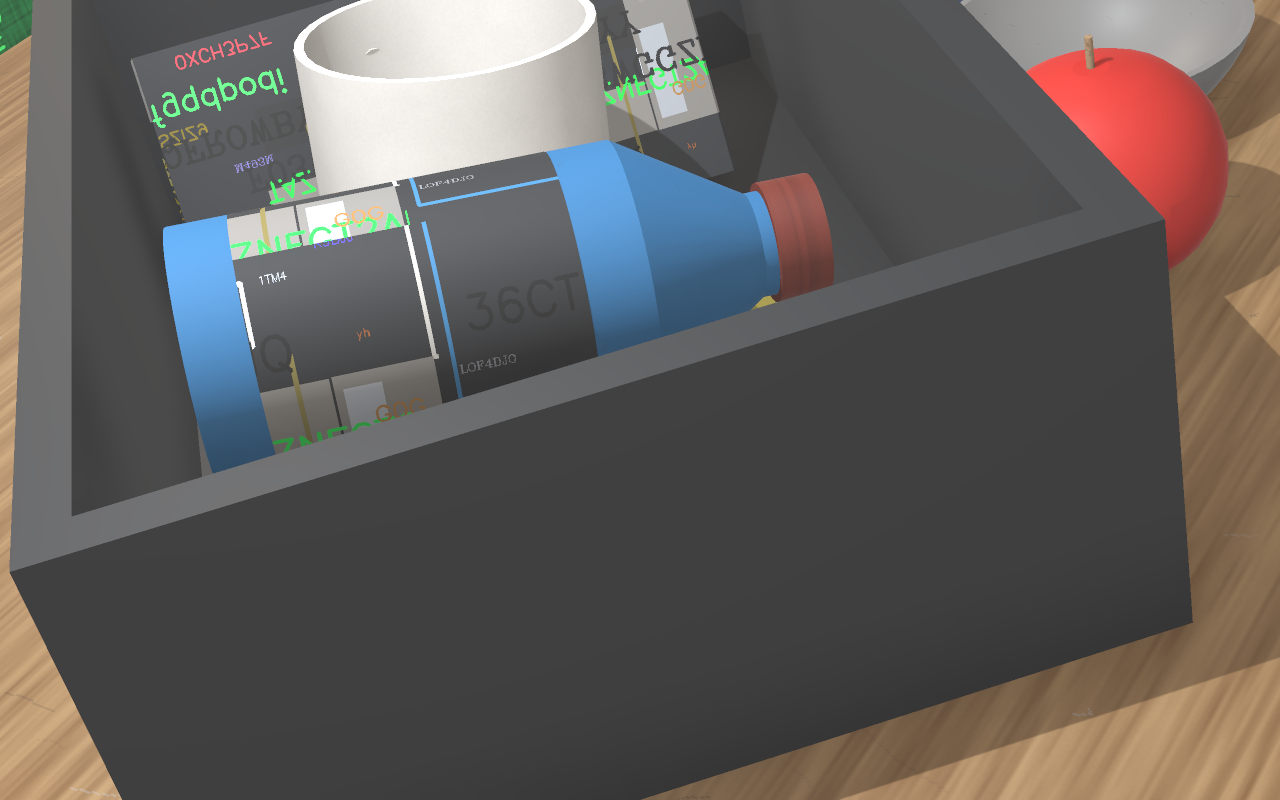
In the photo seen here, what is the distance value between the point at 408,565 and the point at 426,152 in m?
0.17

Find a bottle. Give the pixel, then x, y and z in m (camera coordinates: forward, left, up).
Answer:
(465, 285), at (0.473, 0.040, 0.026)

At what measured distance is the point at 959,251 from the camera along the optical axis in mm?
464

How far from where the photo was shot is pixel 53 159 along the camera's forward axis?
23.62 inches

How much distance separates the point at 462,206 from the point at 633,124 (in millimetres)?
243

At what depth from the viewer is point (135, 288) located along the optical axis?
64.5 centimetres

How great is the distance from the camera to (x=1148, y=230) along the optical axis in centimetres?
45.8

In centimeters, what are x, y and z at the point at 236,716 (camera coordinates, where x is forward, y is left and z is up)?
(47.3, 9.1, -7.2)

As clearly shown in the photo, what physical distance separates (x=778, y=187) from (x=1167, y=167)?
0.16 meters

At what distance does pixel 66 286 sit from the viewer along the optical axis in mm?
536

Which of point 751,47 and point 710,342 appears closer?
point 710,342

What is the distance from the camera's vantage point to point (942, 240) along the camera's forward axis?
606mm

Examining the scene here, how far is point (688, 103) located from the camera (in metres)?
0.72

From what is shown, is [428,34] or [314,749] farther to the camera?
[428,34]

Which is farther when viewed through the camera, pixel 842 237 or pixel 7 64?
pixel 7 64

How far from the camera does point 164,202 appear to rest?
784mm

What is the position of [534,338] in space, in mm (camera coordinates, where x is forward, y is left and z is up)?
(477, 24, 14)

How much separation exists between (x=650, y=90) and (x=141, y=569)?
0.32 meters
